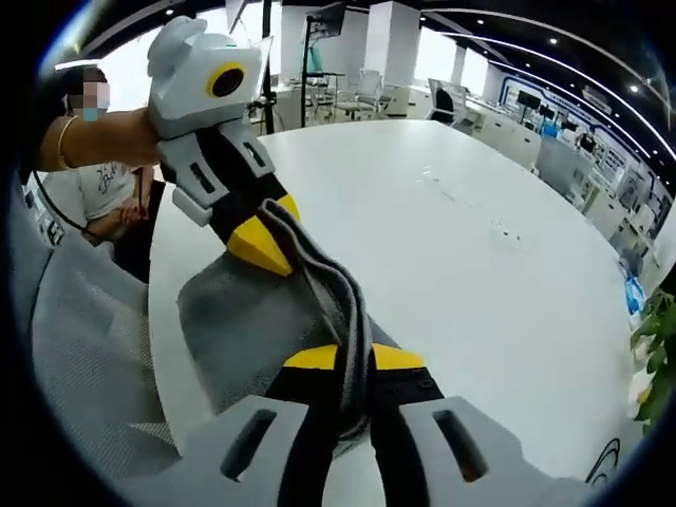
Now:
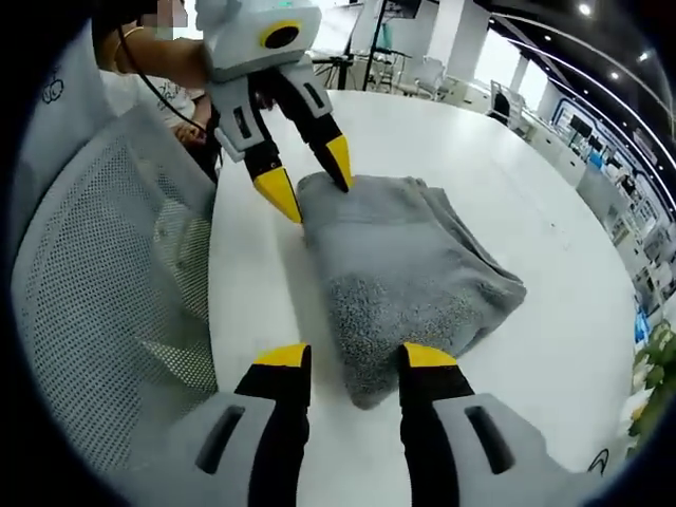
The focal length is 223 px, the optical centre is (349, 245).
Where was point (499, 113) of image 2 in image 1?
[442, 110]
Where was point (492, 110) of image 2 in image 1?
[435, 109]
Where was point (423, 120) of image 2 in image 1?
[345, 152]
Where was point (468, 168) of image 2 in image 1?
[392, 200]
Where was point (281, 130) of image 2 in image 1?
hidden
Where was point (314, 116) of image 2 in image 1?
moved
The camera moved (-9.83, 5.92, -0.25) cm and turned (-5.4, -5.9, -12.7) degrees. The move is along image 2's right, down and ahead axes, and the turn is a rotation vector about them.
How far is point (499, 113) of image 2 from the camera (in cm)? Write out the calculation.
In image 1: (442, 110)
Lens distortion: too large to triangulate
Depth ≈ 165.3 cm
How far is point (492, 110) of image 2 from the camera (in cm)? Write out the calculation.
In image 1: (435, 109)
Lens distortion: too large to triangulate
Depth ≈ 165.4 cm
